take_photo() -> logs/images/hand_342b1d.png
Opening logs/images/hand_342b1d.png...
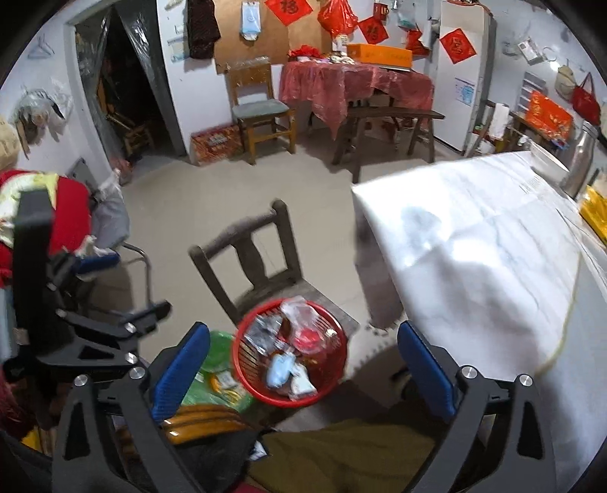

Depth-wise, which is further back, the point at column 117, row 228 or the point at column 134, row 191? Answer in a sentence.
Given the point at column 117, row 228 and the point at column 134, row 191, the farther one from the lens is the point at column 134, row 191.
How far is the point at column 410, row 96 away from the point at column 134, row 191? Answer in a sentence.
The actual distance between the point at column 410, row 96 and the point at column 134, row 191 is close to 248.9 centimeters.
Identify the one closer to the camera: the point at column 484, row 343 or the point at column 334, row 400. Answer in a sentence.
From the camera's viewpoint, the closer of the point at column 484, row 343 and the point at column 334, row 400 is the point at column 484, row 343.
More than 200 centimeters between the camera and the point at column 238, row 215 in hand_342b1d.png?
No
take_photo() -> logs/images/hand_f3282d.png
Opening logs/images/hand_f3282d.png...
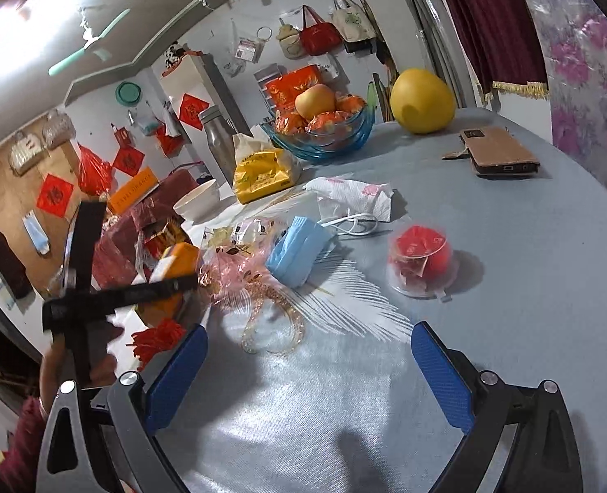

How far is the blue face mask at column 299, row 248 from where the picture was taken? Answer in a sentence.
The camera sees the blue face mask at column 299, row 248 at a depth of 22.8 centimeters.
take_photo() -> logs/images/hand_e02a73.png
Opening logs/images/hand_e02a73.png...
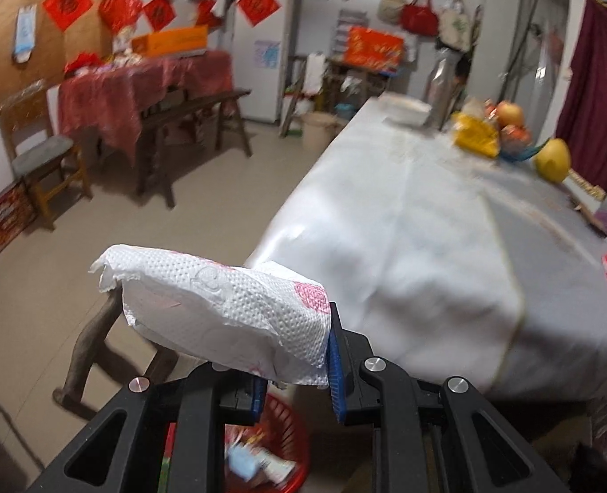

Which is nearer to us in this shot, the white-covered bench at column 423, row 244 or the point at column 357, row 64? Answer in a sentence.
Of the white-covered bench at column 423, row 244 and the point at column 357, row 64, the shallower in depth is the white-covered bench at column 423, row 244.
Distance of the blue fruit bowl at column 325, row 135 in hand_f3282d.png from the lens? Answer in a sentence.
The camera is separated from the blue fruit bowl at column 325, row 135 in hand_f3282d.png by 44.0 centimeters.
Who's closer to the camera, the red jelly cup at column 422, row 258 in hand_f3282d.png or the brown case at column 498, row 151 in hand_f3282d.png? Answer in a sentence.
The nearer to the camera, of the red jelly cup at column 422, row 258 in hand_f3282d.png and the brown case at column 498, row 151 in hand_f3282d.png, is the red jelly cup.
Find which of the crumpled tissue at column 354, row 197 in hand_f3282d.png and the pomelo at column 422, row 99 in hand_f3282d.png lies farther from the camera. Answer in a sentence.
Checking the crumpled tissue at column 354, row 197 in hand_f3282d.png against the pomelo at column 422, row 99 in hand_f3282d.png, the farther from the camera turns out to be the pomelo.
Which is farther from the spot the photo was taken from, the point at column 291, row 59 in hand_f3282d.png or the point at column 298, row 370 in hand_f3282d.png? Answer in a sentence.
Given the point at column 291, row 59 in hand_f3282d.png and the point at column 298, row 370 in hand_f3282d.png, the farther one from the lens is the point at column 291, row 59 in hand_f3282d.png.
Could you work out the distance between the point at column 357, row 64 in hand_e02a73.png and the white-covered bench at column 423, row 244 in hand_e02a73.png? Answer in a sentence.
Going straight from the point at column 357, row 64 in hand_e02a73.png to the white-covered bench at column 423, row 244 in hand_e02a73.png covers 223.1 centimeters.
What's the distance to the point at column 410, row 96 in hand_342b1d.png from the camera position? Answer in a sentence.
Looking through the camera, the point at column 410, row 96 in hand_342b1d.png is about 137.1 centimeters away.
